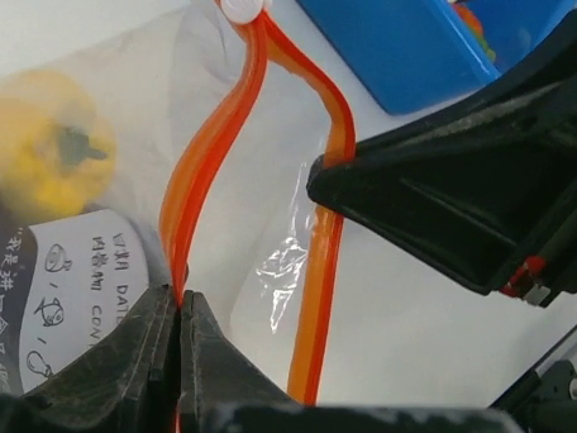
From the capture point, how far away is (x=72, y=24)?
0.405 metres

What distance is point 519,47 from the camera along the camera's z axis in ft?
1.915

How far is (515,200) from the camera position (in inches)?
8.66

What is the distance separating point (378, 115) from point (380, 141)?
36.4cm

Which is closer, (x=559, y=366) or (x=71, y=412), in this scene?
(x=71, y=412)

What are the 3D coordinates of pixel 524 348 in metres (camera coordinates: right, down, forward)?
(0.249, 0.143, 0.631)

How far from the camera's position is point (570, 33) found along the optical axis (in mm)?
225

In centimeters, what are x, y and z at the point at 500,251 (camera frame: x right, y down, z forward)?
(8.0, 1.4, 22.6)

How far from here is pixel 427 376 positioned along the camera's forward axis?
52.9cm

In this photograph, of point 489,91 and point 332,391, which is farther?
point 332,391

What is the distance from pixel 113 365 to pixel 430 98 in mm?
502

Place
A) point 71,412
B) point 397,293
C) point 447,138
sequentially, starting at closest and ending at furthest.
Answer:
point 71,412, point 447,138, point 397,293

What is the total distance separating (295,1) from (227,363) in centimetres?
52.9

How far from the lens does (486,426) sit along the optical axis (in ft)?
0.118

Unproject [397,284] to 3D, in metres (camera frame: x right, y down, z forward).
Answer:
(0.100, 0.064, 0.539)

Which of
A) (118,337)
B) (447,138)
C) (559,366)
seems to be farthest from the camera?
(559,366)

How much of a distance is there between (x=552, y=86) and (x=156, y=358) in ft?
0.599

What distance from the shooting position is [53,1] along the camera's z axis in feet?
1.314

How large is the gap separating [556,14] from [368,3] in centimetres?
21.8

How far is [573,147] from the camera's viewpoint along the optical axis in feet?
0.667

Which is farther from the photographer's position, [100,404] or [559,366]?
[559,366]

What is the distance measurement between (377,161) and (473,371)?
0.417 meters

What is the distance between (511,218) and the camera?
22.3 centimetres
